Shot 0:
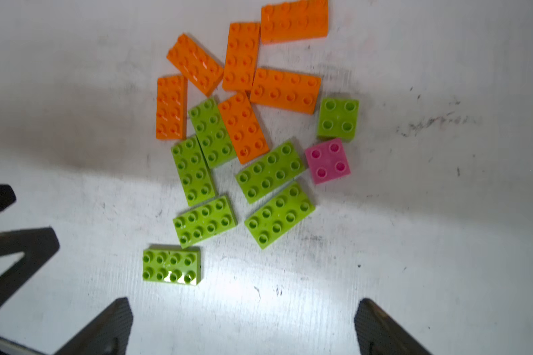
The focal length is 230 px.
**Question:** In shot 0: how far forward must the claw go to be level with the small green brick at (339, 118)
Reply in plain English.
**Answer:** I'd say 15.0 centimeters.

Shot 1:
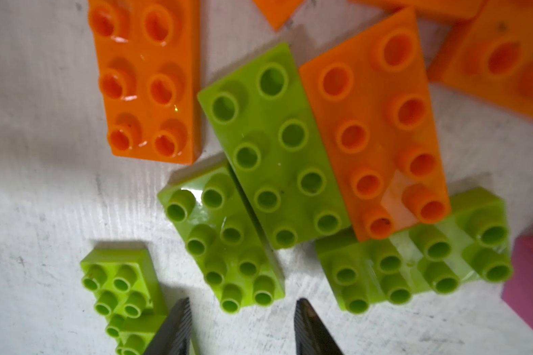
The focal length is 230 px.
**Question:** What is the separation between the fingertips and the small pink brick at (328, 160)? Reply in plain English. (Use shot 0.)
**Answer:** My estimate: 15.6 centimeters.

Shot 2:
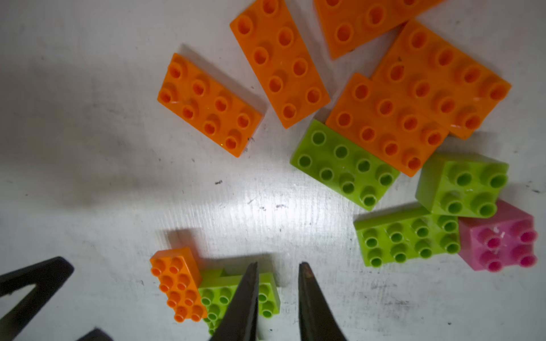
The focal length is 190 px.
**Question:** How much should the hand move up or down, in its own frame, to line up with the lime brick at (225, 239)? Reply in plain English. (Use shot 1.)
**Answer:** Approximately 3.1 centimeters up.

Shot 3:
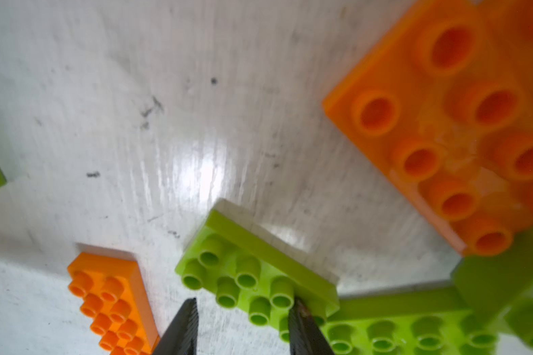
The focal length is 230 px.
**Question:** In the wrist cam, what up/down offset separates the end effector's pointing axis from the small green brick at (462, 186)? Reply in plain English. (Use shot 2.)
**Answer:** 3.2 centimeters up in the wrist view.

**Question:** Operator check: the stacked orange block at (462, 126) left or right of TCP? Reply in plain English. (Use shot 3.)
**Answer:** Confirmed: right.

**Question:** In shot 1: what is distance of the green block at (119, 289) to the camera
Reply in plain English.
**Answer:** Around 11.0 centimeters.

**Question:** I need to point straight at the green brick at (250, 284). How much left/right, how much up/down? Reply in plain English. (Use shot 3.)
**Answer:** Needs 0.4 centimeters to the right and 1.6 centimeters up to point at the green brick at (250, 284).

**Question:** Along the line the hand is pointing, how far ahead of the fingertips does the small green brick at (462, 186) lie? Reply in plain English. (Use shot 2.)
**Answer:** 2.9 centimeters ahead.

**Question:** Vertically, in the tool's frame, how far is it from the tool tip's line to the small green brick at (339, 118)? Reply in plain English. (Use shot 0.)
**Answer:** Target offset 4.7 centimeters up.

